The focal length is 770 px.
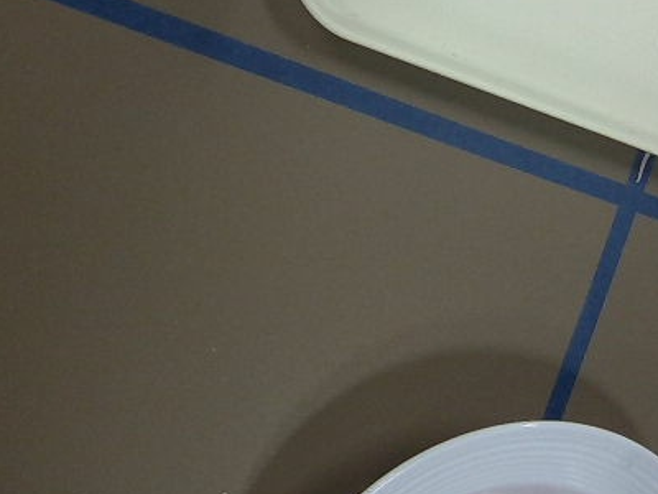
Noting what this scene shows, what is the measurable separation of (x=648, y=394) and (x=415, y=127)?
17.6 centimetres

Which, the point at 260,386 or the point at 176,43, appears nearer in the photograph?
the point at 176,43

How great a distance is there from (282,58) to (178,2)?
44mm

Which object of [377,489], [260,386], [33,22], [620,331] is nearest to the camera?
[33,22]

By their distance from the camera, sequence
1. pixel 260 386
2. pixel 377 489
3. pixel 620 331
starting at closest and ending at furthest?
pixel 377 489, pixel 260 386, pixel 620 331

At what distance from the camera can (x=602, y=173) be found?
1.113 ft

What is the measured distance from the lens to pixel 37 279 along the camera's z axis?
295 millimetres

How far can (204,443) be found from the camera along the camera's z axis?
321 mm

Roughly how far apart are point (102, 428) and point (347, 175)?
140 mm

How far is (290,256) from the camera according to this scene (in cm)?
31.5

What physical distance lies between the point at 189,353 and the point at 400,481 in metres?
0.097

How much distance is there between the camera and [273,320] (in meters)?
0.318

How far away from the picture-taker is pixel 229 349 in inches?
12.44

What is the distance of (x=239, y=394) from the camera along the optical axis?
320mm

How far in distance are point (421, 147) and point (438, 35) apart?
0.046m

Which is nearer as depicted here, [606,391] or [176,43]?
[176,43]

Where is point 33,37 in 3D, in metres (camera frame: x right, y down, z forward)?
(-0.107, -0.076, 0.279)

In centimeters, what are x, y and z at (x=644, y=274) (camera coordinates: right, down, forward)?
(14.7, 1.3, 35.3)

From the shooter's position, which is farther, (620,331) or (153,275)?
(620,331)

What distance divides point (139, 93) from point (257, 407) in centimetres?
13.6

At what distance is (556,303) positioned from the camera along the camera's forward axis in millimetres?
346

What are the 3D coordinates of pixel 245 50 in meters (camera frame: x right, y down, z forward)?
(-0.032, -0.076, 0.295)

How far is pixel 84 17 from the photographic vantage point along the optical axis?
281 mm
